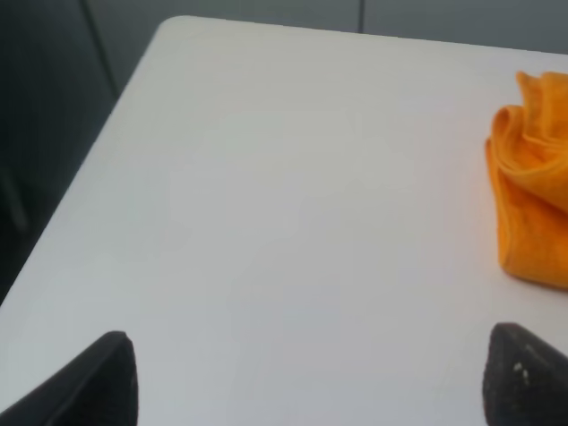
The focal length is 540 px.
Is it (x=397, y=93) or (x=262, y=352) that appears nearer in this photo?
(x=262, y=352)

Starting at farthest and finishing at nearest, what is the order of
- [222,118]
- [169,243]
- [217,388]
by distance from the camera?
[222,118], [169,243], [217,388]

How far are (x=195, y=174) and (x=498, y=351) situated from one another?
434 mm

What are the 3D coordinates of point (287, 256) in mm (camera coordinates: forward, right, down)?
(461, 3, 37)

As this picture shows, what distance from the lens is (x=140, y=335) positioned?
414mm

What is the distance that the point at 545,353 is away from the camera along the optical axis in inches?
3.72

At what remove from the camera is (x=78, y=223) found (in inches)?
18.81

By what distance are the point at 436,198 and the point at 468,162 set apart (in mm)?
59

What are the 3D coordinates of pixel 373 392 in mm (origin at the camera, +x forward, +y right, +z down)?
(391, 63, 128)

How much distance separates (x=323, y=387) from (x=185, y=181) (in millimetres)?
229

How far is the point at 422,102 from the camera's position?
585mm

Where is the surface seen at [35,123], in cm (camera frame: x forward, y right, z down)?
(104.0, -47.1, -17.1)

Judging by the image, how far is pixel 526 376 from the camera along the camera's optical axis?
9.6cm

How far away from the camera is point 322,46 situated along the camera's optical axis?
25.40 inches

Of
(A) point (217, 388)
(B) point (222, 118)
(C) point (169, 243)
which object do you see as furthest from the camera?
(B) point (222, 118)

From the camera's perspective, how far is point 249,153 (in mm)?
535

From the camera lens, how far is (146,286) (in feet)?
1.44

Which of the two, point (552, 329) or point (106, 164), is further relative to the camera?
point (106, 164)

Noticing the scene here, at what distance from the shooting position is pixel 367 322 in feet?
1.39

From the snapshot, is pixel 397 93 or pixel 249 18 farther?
pixel 249 18

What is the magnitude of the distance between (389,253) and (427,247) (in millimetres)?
34

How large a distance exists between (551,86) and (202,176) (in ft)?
1.07

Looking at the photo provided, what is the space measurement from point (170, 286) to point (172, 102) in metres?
0.23
